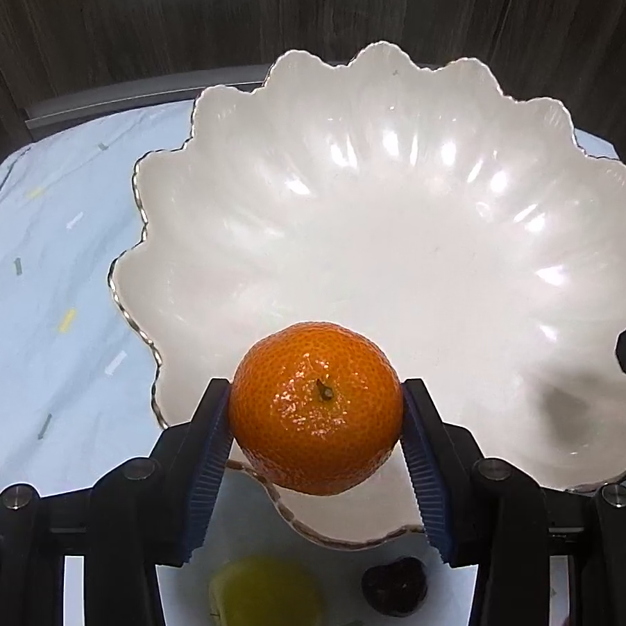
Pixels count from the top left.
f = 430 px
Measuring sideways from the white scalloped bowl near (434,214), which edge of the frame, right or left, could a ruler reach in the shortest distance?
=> Right
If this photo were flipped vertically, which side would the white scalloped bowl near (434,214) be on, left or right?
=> Right
